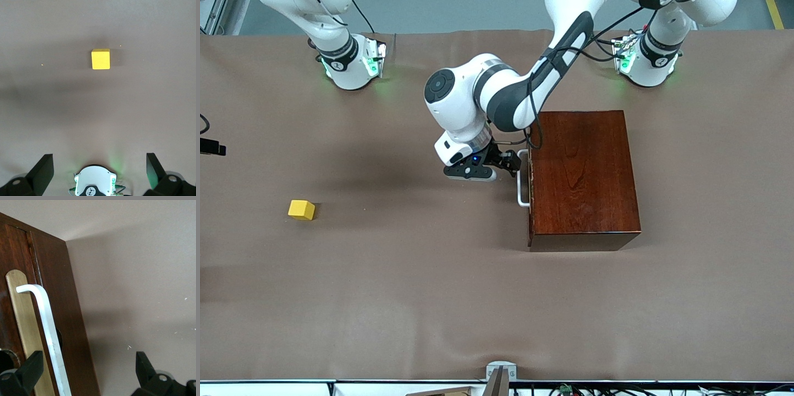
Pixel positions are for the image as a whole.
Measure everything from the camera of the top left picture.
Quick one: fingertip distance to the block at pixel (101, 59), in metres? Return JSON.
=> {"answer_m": 0.320}
